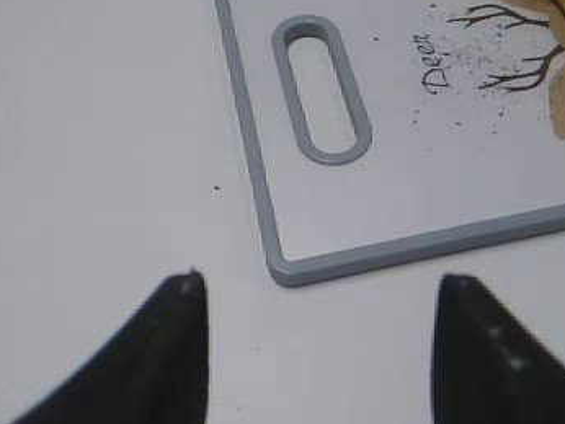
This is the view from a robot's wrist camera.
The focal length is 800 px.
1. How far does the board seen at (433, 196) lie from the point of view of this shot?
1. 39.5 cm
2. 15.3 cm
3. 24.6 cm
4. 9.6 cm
1
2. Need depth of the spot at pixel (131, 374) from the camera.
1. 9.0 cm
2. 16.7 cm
1
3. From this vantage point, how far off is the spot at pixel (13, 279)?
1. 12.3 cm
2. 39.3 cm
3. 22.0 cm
2
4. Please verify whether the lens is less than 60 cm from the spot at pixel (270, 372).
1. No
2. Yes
2
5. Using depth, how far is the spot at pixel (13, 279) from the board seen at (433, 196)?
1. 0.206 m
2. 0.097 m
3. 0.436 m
1
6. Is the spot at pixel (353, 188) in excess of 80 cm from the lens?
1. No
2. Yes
1
